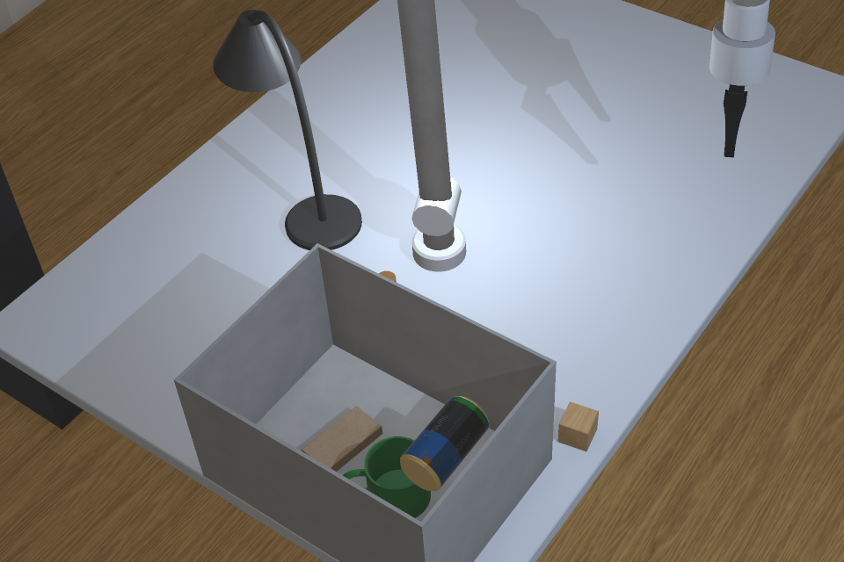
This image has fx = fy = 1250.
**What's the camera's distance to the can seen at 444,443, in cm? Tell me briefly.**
I'd estimate 164 centimetres.

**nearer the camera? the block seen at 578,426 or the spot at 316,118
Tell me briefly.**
I'd say the block seen at 578,426.

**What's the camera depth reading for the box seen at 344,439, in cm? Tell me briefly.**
Looks like 180 centimetres.

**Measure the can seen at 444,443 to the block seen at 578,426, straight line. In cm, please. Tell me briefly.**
Roughly 23 centimetres in a straight line.

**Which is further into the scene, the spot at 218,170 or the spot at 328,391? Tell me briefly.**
It's the spot at 218,170.

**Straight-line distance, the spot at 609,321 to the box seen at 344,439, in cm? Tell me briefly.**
Roughly 47 centimetres in a straight line.

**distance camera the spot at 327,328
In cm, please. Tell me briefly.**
Around 192 centimetres.

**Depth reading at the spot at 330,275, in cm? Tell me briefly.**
It's about 182 centimetres away.

